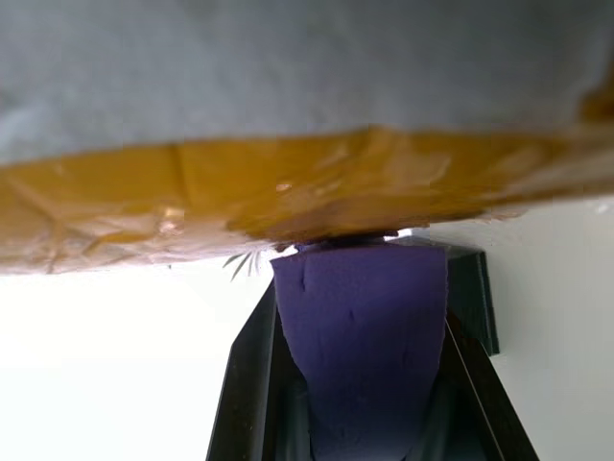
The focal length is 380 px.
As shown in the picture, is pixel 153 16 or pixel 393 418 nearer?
pixel 153 16

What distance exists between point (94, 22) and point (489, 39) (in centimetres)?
4.6

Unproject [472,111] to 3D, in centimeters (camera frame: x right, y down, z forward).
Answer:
(2.2, -1.6, 4.9)

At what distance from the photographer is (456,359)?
0.218ft

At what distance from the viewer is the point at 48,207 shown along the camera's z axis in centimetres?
5.4

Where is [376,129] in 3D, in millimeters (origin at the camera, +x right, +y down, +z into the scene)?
(9, -14, 50)

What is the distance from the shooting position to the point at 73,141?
48mm

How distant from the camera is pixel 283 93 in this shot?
0.047 m

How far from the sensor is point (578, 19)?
0.144 feet

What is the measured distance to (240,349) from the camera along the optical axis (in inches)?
2.57

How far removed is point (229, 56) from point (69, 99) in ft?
0.066

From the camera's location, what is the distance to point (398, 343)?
0.064m

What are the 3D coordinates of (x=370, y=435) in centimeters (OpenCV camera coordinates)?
(1.1, 3.4, 6.4)

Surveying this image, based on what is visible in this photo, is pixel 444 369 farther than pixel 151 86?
Yes

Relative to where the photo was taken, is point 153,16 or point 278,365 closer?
point 153,16

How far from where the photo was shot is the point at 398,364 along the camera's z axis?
0.064 metres

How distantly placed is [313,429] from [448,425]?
0.023 metres

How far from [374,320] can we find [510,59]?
0.138 feet

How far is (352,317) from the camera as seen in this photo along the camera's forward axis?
64mm
